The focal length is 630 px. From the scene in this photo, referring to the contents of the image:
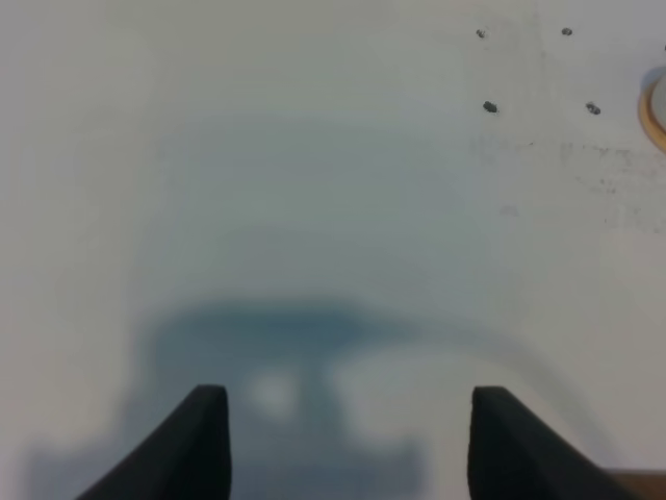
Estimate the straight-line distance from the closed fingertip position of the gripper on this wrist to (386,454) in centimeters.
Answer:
17.7

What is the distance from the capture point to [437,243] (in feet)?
1.122

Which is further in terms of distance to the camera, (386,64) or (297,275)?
(386,64)

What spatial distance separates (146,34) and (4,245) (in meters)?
0.154

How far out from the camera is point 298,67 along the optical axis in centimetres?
38.7

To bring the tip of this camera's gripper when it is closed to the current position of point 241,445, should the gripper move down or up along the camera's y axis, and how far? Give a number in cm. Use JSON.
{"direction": "down", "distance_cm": 5.5}

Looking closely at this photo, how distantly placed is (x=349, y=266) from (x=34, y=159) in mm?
175

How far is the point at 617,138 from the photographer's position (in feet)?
1.279

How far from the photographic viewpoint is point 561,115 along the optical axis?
0.393 metres

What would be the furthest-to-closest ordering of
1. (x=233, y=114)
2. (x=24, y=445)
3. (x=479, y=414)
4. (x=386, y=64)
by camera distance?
(x=386, y=64) > (x=233, y=114) > (x=24, y=445) > (x=479, y=414)

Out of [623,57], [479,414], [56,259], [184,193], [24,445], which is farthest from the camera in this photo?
[623,57]

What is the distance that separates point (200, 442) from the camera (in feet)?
0.322

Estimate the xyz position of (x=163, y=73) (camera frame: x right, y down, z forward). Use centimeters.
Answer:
(-10.3, -10.6, 37.2)

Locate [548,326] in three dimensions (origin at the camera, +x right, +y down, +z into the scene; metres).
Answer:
(0.108, 0.038, 0.327)

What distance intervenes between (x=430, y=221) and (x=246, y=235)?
0.101 m

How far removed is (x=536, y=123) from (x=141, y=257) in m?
0.245

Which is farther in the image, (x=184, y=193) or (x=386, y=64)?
(x=386, y=64)

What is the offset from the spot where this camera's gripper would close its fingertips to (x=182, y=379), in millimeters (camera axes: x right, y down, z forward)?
(-76, 28, 170)

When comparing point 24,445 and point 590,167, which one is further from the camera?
point 590,167

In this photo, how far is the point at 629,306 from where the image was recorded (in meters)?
0.338

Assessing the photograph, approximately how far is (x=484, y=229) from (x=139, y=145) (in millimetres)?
195

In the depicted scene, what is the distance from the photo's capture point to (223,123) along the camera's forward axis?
1.185 ft

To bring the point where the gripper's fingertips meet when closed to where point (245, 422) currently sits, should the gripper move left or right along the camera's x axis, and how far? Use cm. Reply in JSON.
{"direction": "left", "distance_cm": 4.6}

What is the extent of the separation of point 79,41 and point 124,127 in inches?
2.73

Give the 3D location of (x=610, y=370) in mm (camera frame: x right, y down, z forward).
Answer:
(136, 59, 320)

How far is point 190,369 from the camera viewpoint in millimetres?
296

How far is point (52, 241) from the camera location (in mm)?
317
